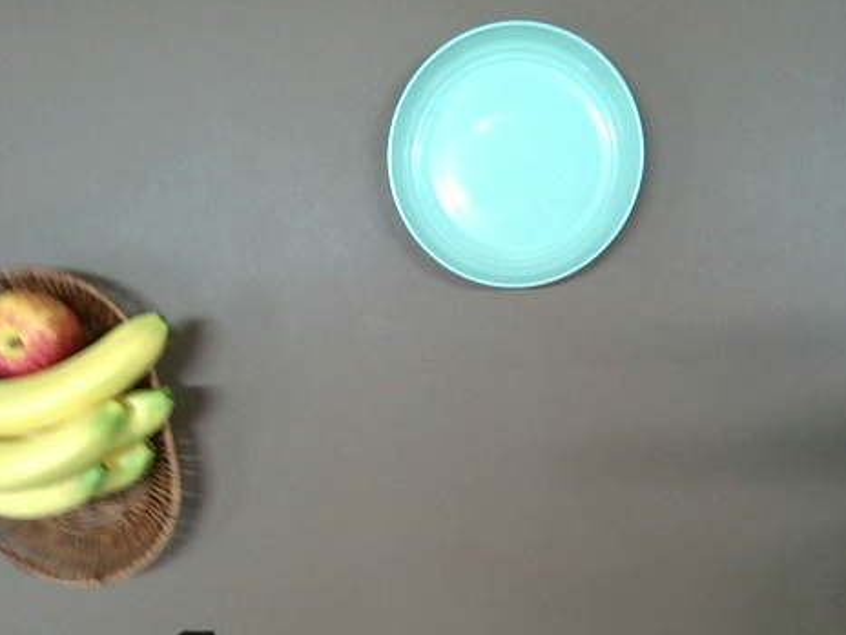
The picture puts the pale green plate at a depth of 0.56 m.
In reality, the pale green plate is 0.20 m wide.
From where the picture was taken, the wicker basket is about 0.63 m away.
